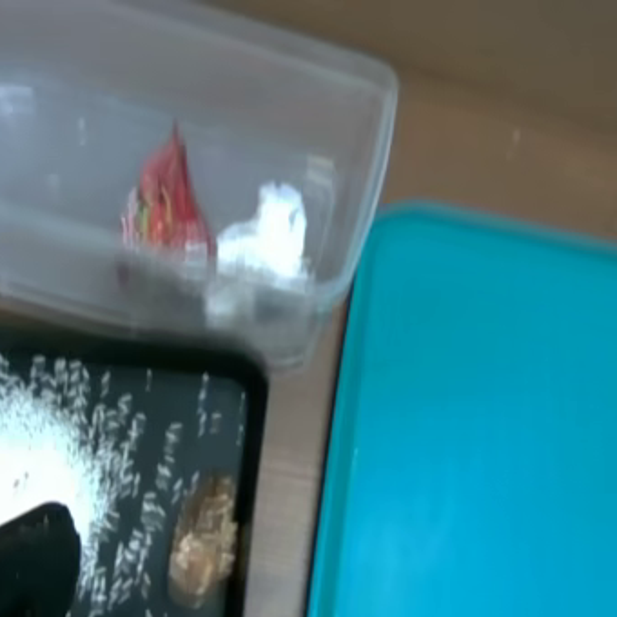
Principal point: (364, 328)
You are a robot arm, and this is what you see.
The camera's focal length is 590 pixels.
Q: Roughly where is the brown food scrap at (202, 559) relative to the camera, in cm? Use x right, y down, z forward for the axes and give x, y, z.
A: -8.5, 12.2, 30.9
